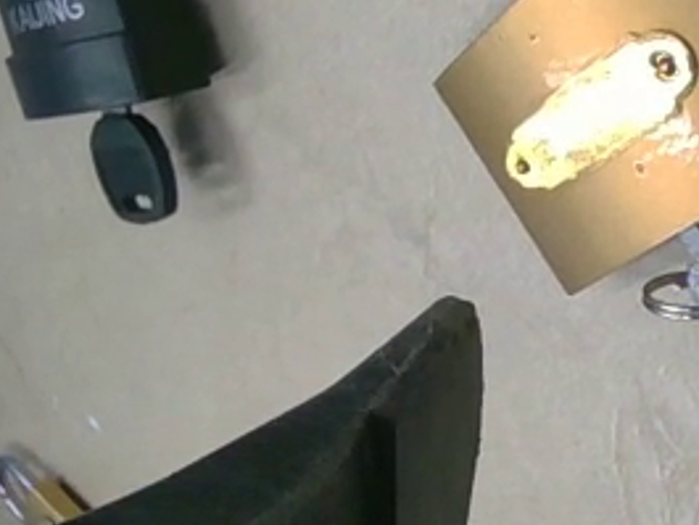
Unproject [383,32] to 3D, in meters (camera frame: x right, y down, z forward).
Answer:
(0.008, -0.049, 0.253)

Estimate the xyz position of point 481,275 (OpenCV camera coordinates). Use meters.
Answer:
(0.030, 0.003, 0.260)

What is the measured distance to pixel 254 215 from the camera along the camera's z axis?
313 millimetres

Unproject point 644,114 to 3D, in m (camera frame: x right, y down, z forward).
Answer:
(0.050, -0.025, 0.191)

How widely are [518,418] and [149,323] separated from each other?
0.469ft

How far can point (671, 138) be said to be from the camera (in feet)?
0.62

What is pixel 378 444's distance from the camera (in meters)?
0.10

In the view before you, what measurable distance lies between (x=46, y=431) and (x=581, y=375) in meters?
0.26

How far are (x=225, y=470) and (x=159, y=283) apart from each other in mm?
267

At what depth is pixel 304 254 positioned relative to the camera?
30.4 cm

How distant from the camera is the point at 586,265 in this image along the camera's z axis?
0.22m

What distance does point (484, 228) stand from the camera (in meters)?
0.25

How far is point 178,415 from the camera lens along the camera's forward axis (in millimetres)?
385

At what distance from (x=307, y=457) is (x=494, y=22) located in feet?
0.42

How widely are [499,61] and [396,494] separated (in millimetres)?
123

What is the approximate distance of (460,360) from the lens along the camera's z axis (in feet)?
0.43

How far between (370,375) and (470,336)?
20mm

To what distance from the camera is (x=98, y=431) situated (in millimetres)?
427
